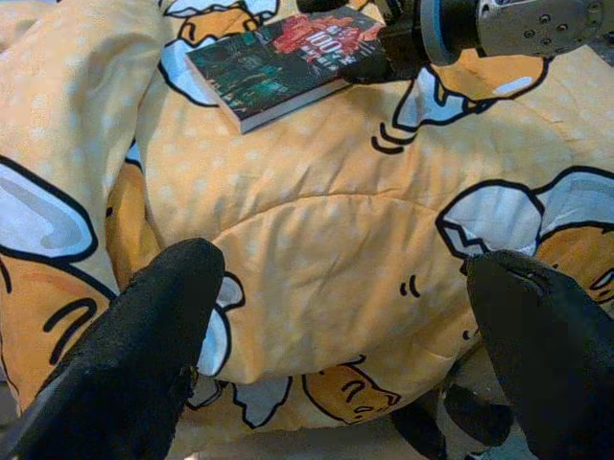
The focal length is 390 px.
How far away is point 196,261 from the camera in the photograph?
86 millimetres

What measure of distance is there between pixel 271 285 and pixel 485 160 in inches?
8.62

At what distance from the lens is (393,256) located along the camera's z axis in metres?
0.346

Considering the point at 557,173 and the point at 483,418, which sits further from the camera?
the point at 483,418

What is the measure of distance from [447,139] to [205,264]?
0.309 meters

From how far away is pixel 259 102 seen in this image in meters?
0.350

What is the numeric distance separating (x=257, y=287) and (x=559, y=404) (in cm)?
28.8

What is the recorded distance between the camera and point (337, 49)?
0.394 meters

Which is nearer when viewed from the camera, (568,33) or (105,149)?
(568,33)

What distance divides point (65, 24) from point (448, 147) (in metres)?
0.342

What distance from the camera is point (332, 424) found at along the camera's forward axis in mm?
585

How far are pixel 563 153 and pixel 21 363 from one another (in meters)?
0.466

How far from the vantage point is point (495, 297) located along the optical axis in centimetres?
8.8

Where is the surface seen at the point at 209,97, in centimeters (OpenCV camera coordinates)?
(-9.5, -13.1, 37.1)

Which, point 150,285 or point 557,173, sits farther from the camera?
point 557,173

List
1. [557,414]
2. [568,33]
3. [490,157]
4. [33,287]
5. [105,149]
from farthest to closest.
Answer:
[490,157] > [105,149] > [33,287] > [568,33] > [557,414]

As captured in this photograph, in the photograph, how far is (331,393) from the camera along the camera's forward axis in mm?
560

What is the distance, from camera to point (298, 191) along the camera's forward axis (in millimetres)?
321

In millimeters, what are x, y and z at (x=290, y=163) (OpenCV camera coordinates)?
(-16, -59, 325)

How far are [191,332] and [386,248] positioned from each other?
0.278m

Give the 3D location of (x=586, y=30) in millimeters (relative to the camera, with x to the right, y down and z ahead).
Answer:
(153, -114, 215)

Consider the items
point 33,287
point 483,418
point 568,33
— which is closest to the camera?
point 568,33

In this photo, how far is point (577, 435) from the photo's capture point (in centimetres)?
6.2
